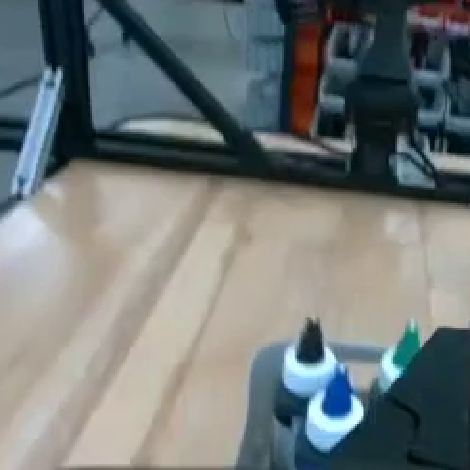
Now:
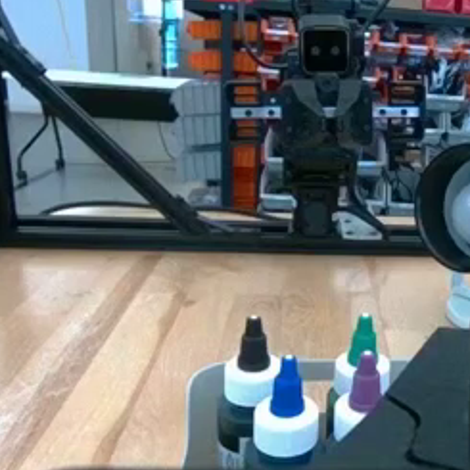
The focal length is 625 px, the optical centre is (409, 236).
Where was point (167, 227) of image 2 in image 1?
[230, 153]
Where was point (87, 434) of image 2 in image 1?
[157, 371]
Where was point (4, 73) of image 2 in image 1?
out of view
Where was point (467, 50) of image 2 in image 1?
out of view
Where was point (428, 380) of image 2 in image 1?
on the gripper
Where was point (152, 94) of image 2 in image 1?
out of view
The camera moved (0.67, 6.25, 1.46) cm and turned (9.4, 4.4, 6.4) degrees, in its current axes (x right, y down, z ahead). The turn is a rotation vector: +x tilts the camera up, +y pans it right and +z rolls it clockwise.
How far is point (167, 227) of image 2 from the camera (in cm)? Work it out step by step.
Match in image 1: (230, 153)
Lens distortion: small
With the camera's turn undone = (230, 153) rotated by (-9.4, -4.4, -6.4) degrees = (175, 279)
Disparity in y = 279 - 227 = 52 px
Pixels from centre = 279 - 236 = 43 px
Depth = (focal length × move down - pixels from centre × move ahead) / disparity = (625 × 6.25 - 43 × 1.46) / 52 = (3906.25 - 62.78) / 52 = 3843.47 / 52 = 73.9 cm
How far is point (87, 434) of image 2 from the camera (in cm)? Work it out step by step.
Match in image 1: (157, 371)
Lens distortion: small
With the camera's turn undone = (157, 371) rotated by (-9.4, -4.4, -6.4) degrees = (108, 524)
Disparity in y = 524 - 434 = 90 px
Pixels from centre = 524 - 236 = 288 px
Depth = (focal length × move down - pixels from centre × move ahead) / disparity = (625 × 6.25 - 288 × 1.46) / 90 = (3906.25 - 420.48) / 90 = 3485.77 / 90 = 38.7 cm
